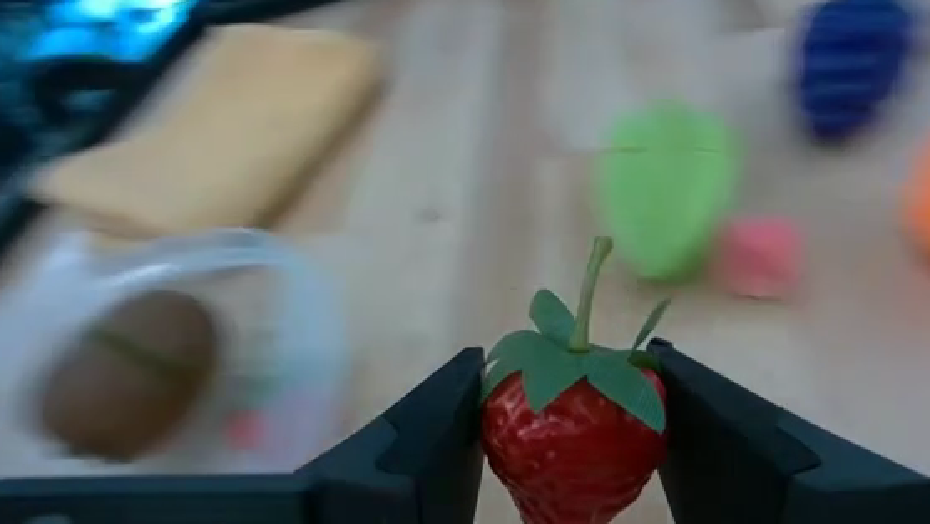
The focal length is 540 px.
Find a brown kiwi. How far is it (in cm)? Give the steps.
Position in the image: (129, 379)
Edges: (86, 329), (181, 424)
Span in the image = √((181 − 86)² + (424 − 329)²) = 134 px
Real span ≈ 4.6 cm
Depth = focal length × real span ÷ span in the image = 540 × 4.6 ÷ 134 = 18.5 cm
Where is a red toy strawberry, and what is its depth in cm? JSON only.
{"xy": [576, 395], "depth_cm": 8.3}
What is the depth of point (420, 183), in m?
0.29
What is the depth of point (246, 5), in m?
0.52
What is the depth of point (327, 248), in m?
0.27
